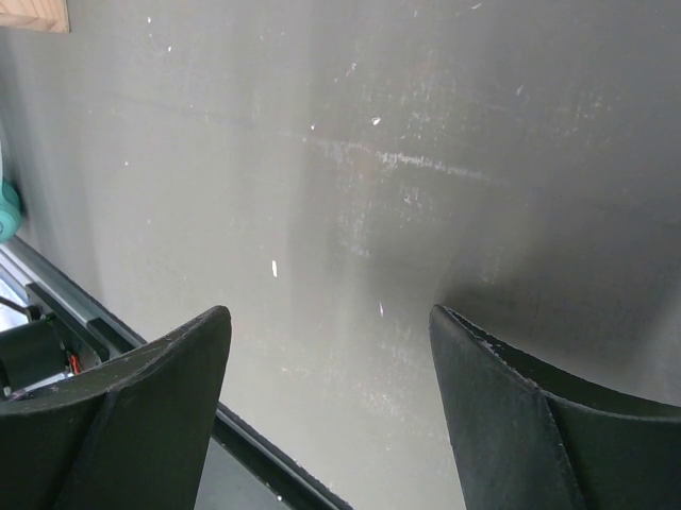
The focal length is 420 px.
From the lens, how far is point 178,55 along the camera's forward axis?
0.675 ft

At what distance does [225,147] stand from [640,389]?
188mm

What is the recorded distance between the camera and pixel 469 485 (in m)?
0.108

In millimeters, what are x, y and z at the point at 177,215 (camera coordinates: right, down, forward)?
(-97, -26, 248)

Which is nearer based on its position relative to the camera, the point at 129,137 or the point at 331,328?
the point at 331,328

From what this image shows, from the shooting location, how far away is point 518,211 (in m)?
0.124

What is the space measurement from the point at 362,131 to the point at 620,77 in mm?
79

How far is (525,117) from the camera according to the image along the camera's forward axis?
4.56 inches

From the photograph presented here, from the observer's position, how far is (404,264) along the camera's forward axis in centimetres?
15.5

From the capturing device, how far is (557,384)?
0.082 metres

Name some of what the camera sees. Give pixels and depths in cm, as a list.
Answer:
- bare dark mat [404, 160]: 14.3 cm

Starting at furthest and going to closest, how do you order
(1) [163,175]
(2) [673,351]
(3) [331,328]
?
(1) [163,175] → (3) [331,328] → (2) [673,351]

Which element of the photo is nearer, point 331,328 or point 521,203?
point 521,203

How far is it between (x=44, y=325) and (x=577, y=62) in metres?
0.511

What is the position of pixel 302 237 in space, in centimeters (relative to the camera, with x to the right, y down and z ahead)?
(-1.7, -0.9, 18.5)

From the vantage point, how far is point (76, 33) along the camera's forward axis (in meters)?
0.265

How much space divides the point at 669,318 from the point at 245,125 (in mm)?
170

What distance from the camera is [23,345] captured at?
0.410m
